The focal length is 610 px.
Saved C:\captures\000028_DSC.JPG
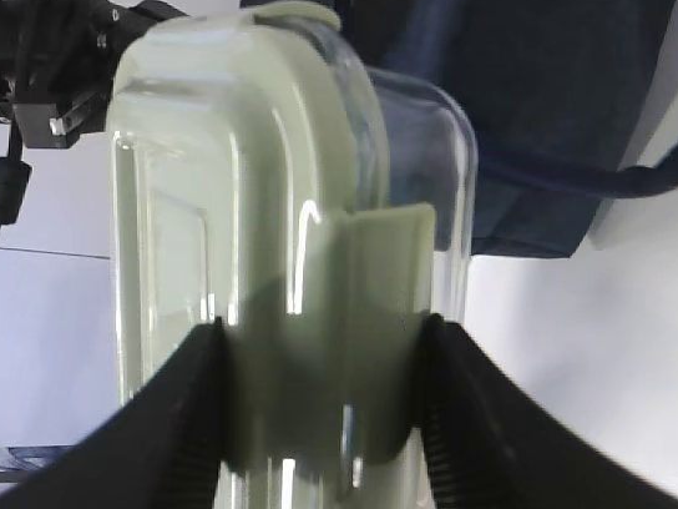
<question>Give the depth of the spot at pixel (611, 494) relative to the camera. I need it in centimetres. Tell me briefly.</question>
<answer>7 cm, roughly.</answer>
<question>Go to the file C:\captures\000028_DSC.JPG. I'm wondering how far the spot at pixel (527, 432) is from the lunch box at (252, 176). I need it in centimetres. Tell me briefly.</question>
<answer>It's about 6 cm.</answer>
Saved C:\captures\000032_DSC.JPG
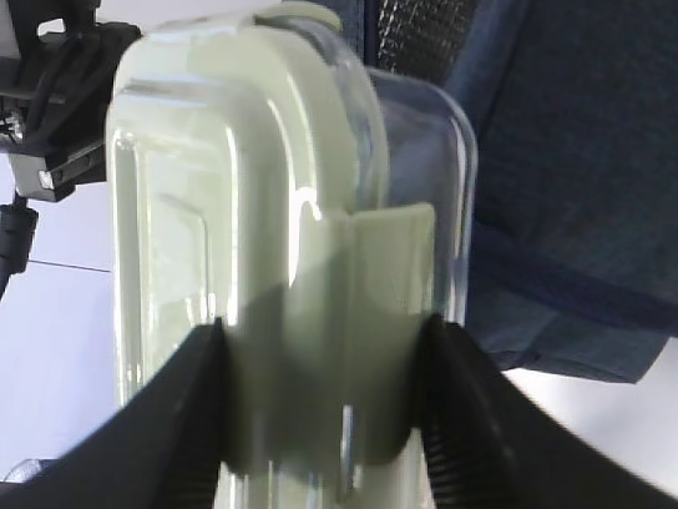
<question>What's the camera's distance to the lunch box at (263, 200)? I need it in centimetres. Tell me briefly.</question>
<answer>10 cm, roughly.</answer>
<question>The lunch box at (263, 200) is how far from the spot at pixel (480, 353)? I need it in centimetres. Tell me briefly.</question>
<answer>About 4 cm apart.</answer>
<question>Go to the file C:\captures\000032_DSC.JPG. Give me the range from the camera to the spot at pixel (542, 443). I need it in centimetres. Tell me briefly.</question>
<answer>It's roughly 8 cm from the lens.</answer>
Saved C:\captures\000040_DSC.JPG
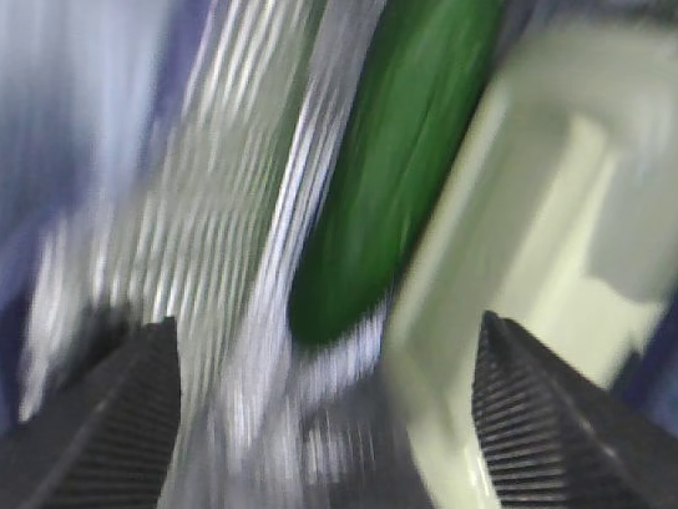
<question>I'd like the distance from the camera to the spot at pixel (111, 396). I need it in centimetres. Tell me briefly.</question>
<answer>9 cm.</answer>
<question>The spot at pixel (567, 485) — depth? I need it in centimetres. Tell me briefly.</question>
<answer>It's about 8 cm away.</answer>
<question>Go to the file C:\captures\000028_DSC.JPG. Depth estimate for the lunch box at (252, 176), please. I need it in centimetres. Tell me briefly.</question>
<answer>It's 10 cm away.</answer>
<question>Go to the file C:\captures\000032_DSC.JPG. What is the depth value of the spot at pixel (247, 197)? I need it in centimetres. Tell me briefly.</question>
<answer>About 10 cm.</answer>
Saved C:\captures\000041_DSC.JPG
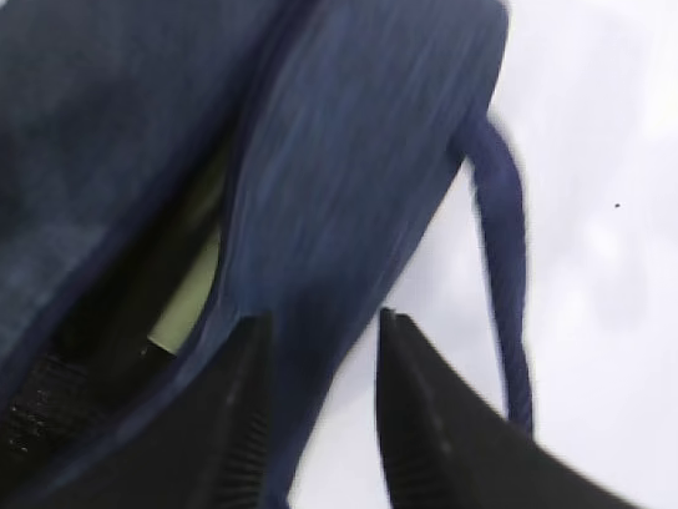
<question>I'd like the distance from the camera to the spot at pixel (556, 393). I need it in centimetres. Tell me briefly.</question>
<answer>Roughly 38 cm from the viewpoint.</answer>
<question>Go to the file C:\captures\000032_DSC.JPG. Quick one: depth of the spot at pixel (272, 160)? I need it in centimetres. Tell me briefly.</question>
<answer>Roughly 10 cm.</answer>
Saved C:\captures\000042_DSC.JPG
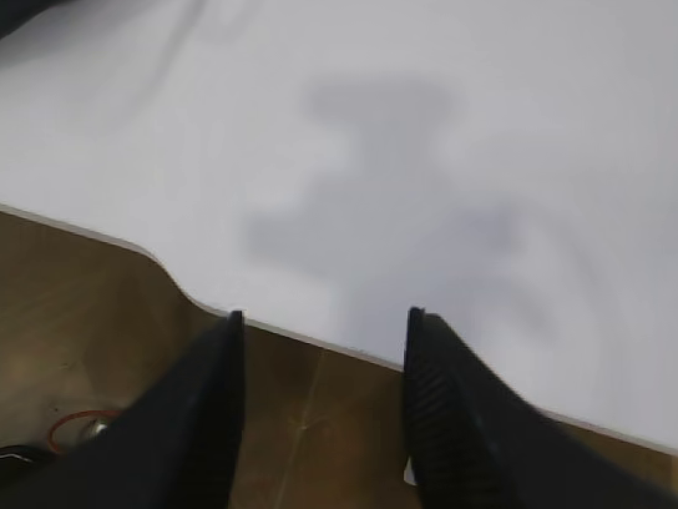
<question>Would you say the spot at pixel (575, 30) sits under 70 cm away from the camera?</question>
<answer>yes</answer>
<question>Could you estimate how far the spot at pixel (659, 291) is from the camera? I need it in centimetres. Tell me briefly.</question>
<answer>Looks like 39 cm.</answer>
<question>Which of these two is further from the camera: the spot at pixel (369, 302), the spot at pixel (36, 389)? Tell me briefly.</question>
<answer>The spot at pixel (36, 389) is more distant.</answer>
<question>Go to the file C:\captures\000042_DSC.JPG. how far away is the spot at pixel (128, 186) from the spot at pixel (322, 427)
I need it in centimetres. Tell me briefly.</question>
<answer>My estimate is 88 cm.</answer>
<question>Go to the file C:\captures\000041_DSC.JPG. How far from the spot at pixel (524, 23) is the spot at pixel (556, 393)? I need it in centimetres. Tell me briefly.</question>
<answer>Just about 23 cm.</answer>
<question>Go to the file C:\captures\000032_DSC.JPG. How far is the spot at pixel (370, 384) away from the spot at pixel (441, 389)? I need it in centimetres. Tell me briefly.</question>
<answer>About 1 cm, straight-line.</answer>
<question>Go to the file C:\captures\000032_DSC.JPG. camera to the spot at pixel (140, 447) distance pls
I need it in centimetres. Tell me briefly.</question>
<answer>The depth is 8 cm.</answer>
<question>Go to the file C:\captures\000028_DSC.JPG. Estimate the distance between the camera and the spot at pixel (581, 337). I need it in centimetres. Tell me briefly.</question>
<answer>The spot at pixel (581, 337) sits about 39 cm away.</answer>
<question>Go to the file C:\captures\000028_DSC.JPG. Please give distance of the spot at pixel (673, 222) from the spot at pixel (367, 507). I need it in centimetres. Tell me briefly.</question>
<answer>Roughly 30 cm.</answer>
